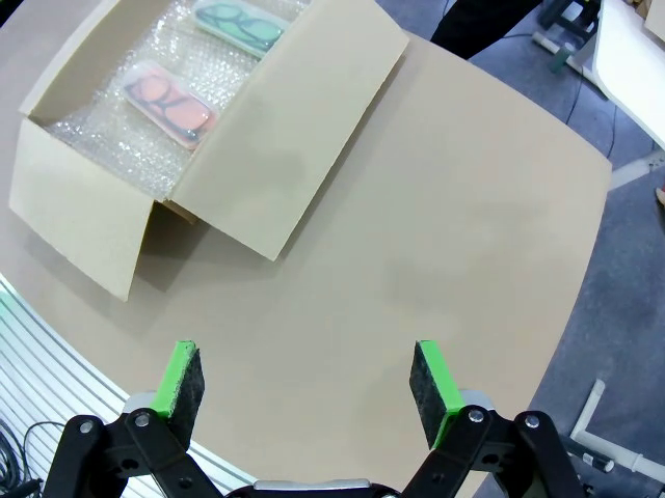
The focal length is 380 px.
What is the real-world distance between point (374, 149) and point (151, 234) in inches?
11.21

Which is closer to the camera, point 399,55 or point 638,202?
point 399,55

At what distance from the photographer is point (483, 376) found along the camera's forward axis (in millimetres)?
395

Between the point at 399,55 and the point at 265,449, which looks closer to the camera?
the point at 265,449

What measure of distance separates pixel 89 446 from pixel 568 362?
1517 mm

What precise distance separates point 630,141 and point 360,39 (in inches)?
70.71

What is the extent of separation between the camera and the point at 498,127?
44.2cm

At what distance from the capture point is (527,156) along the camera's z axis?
0.437 m

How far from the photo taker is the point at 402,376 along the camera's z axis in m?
0.394

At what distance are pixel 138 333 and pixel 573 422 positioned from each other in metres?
1.504

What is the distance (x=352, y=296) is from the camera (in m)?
0.407

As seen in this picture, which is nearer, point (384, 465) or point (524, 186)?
point (384, 465)

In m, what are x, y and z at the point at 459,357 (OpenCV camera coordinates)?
(0.143, 0.114, 0.398)

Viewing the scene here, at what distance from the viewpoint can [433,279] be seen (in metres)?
0.411

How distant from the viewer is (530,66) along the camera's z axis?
142.4cm

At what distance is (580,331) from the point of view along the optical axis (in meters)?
1.214

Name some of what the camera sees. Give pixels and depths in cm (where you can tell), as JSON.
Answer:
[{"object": "pale pink case", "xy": [166, 101], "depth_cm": 43.1}, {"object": "mint-green glasses case", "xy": [241, 26]}, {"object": "open brown cardboard box", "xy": [292, 134], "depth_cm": 37.0}]

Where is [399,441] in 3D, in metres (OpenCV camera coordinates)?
(0.074, 0.207, 0.383)
